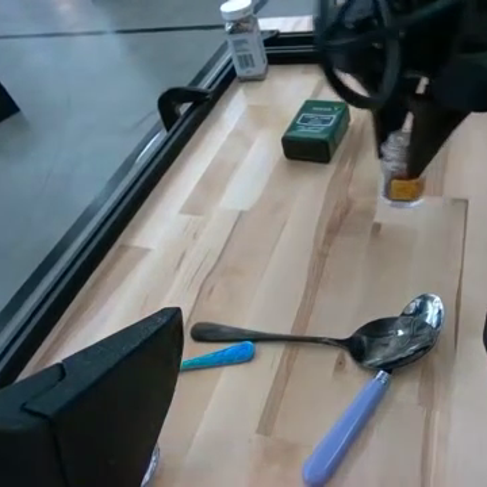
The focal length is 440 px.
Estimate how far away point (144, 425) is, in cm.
8.5
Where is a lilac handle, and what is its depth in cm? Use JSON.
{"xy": [361, 398], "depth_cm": 31.4}
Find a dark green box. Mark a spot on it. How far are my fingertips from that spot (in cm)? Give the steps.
Where the fingertips would meet: at (335, 324), depth ≈ 11.0 cm
Dark green box: at (315, 131), depth ≈ 50.1 cm
Forward = object depth − fingertip depth = 50.1 − 11.0 = 39.1 cm
Right of the fingertips ≈ 1.4 cm
Down from the fingertips ≈ -15.1 cm
Total distance = √(forward² + right² + down²) = √(39.1² + 1.4² + (-15.1)²) = 41.9 cm
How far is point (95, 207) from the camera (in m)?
1.97
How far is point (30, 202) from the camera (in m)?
2.10
